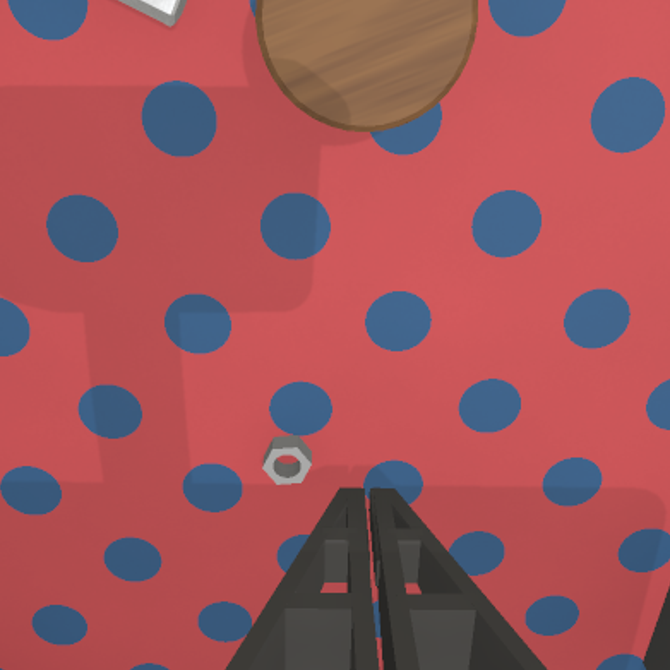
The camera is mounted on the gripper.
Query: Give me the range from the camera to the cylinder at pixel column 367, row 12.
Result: about 9.5 cm
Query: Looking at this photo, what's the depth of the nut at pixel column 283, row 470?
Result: about 15.9 cm
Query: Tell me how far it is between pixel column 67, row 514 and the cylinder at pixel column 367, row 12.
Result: about 13.3 cm
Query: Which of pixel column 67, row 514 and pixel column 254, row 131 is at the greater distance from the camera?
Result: pixel column 67, row 514
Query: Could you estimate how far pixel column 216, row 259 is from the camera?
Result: about 13.9 cm
